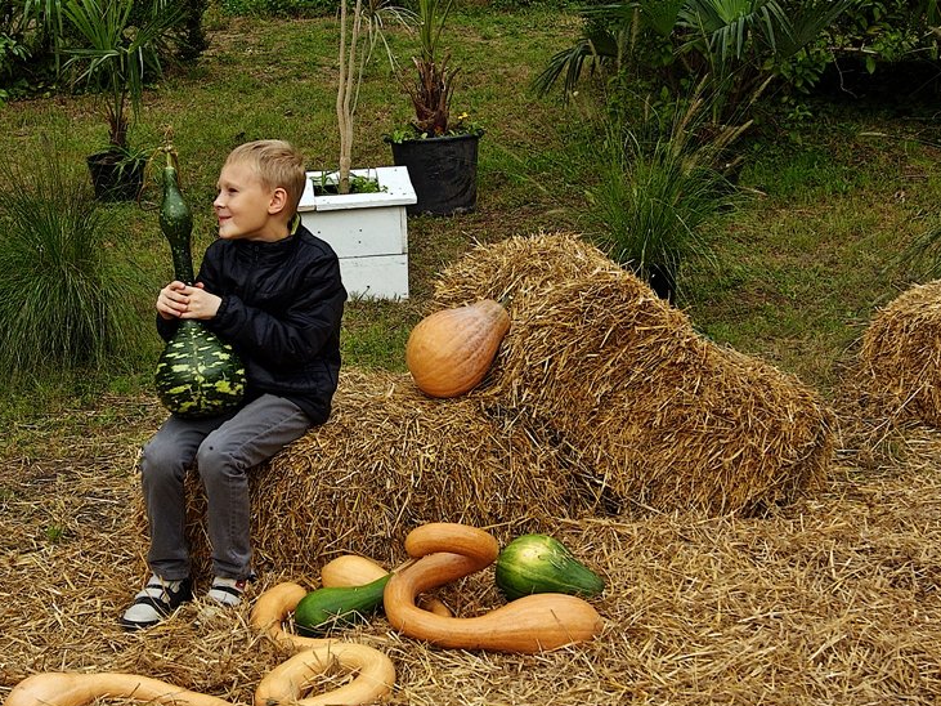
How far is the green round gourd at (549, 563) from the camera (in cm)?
393.9
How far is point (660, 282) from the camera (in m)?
6.87
